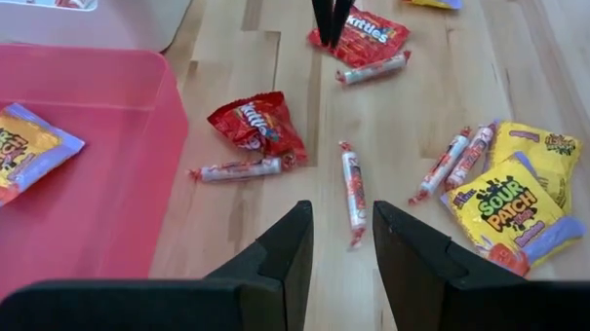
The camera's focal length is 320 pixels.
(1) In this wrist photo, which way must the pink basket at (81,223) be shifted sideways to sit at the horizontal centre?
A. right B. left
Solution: A
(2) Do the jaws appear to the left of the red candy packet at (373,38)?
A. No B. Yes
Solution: B
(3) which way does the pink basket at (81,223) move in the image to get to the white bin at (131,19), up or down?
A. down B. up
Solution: B
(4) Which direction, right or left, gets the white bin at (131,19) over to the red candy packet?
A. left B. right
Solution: B
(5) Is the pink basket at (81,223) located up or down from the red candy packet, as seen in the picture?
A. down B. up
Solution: A
